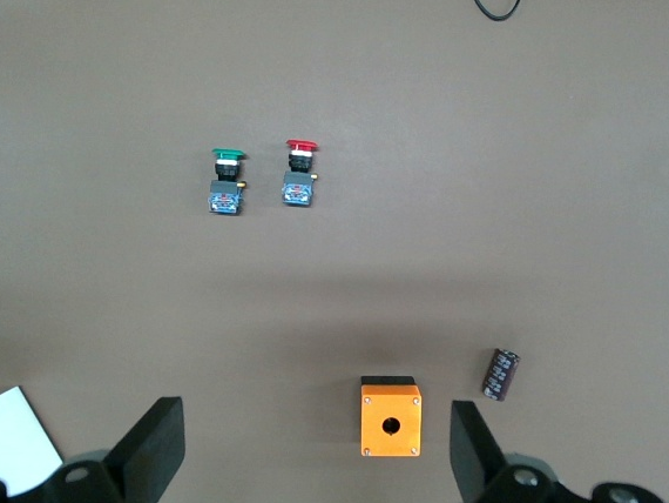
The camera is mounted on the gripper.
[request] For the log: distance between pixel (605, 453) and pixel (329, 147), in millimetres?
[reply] About 562 millimetres apart.
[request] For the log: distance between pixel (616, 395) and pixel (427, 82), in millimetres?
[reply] About 490 millimetres apart.
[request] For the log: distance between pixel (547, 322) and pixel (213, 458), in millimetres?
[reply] About 490 millimetres apart.
